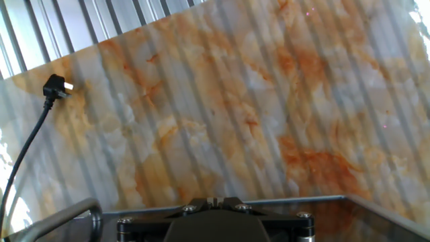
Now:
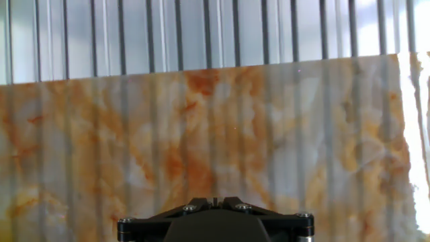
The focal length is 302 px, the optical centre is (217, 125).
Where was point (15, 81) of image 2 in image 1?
[123, 30]
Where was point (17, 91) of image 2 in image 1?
[128, 38]
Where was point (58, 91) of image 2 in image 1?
[164, 27]
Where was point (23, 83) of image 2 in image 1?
[132, 30]
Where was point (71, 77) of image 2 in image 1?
[172, 12]
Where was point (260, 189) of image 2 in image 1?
[367, 58]
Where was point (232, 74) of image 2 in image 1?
out of view
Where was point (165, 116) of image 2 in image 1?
[264, 21]
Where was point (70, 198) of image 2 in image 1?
[204, 117]
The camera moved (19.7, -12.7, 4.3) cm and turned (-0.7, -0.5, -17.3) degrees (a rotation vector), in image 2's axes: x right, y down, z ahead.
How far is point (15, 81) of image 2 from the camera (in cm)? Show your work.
Same point in image 1: (123, 30)
Lens distortion: small
With the camera's turn undone = (123, 30) rotated by (0.7, 0.5, 17.3) degrees = (159, 3)
Disparity in x = 159 - 15 = 144 px
Pixels from centre = 159 - 217 = -58 px
Depth = (focal length * move right - pixels from centre * move ahead) / disparity = (302 * 19.7 - (-58) * 4.3) / 144 = (5949.4 - (-249.4)) / 144 = 6198.8 / 144 = 43.0 cm
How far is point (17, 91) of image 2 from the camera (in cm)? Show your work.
Same point in image 1: (128, 38)
Lens distortion: small
With the camera's turn undone = (128, 38) rotated by (0.7, 0.5, 17.3) degrees = (161, 12)
Disparity in x = 161 - 17 = 144 px
Pixels from centre = 161 - 217 = -56 px
Depth = (focal length * move right - pixels from centre * move ahead) / disparity = (302 * 19.7 - (-56) * 4.3) / 144 = (5949.4 - (-240.8)) / 144 = 6190.2 / 144 = 43.0 cm
